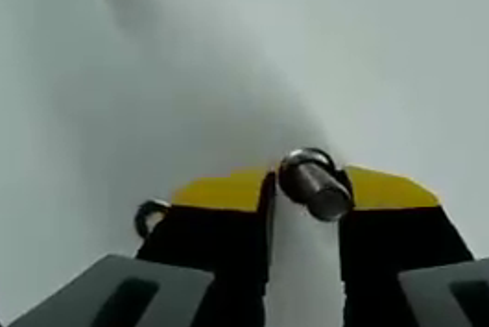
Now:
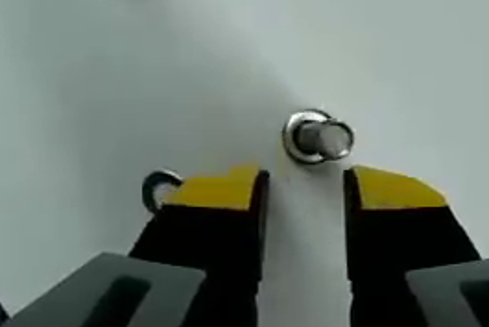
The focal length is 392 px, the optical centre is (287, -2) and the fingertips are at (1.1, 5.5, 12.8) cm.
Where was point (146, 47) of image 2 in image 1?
[144, 68]
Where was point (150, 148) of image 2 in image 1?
[146, 167]
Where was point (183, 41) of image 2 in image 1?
[182, 63]
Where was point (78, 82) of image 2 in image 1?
[74, 100]
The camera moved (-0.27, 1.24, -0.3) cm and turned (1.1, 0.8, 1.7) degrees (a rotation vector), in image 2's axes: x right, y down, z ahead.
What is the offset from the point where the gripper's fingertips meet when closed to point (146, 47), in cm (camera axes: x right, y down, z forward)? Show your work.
In image 1: (144, 68)
Lens distortion: small
Corrected for the turn = (144, 68) rotated by (-1.1, -0.8, -1.7) degrees = (139, 81)
Disparity in y = 81 - 47 = 34 px
Pixels from centre = 81 - (-2) = 83 px
Depth = (focal length * move down - pixels from centre * move ahead) / disparity = (392 * 1.24 - 83 * (-0.3)) / 34 = (486.08 - (-24.9)) / 34 = 510.98 / 34 = 15.0 cm
Right of the camera: about -5.7 cm
Down from the camera: about 1.9 cm
Offset = (right, down, depth) - fingertips = (-5.7, 1.9, 15.0) - (1.1, 5.5, 12.8) = (-6.8, -3.6, 2.2) cm
Between the fingers? no
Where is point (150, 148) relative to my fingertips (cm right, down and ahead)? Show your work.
In image 1: (146, 167)
Lens distortion: too large to triangulate
Depth by eye: about 13.6 cm
Right of the camera: about -5.3 cm
Down from the camera: about 5.8 cm
Offset = (right, down, depth) - fingertips = (-5.3, 5.8, 13.6) - (1.1, 5.5, 12.8) = (-6.4, 0.3, 0.8) cm
Between the fingers? no
